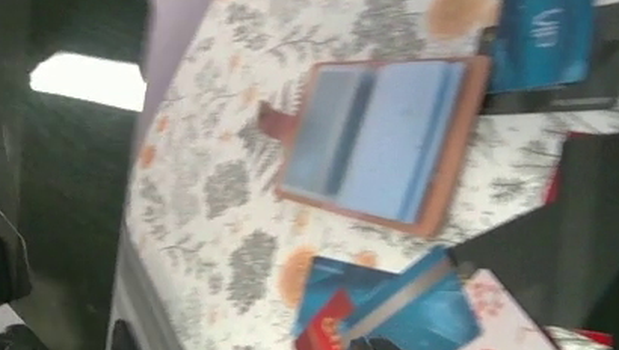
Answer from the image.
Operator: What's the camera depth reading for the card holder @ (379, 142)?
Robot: about 407 millimeters
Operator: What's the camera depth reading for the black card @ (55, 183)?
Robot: about 120 millimeters
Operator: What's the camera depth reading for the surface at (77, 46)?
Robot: about 104 millimeters
